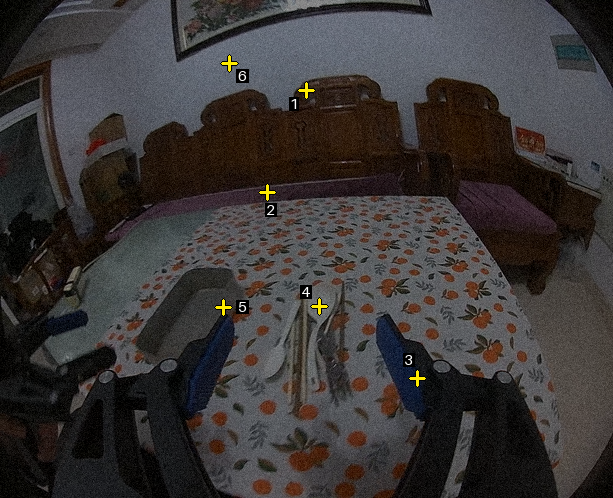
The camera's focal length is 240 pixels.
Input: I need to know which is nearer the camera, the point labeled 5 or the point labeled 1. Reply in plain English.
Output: Should be the point labeled 5.
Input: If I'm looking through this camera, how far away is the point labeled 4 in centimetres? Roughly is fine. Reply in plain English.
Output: 36 centimetres.
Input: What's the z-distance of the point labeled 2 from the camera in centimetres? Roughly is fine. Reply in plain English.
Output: Maybe 129 centimetres.
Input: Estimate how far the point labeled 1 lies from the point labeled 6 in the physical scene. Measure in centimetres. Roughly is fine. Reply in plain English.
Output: Best guess: 61 centimetres.
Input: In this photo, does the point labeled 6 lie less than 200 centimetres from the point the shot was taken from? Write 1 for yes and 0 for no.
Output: 1
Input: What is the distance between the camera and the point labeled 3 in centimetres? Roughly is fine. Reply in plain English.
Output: It's about 7 centimetres away.
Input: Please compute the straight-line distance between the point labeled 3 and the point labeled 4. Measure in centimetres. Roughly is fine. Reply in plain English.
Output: Somewhere around 29 centimetres.
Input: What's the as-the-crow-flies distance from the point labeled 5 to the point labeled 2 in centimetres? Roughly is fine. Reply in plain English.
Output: The distance is about 104 centimetres.
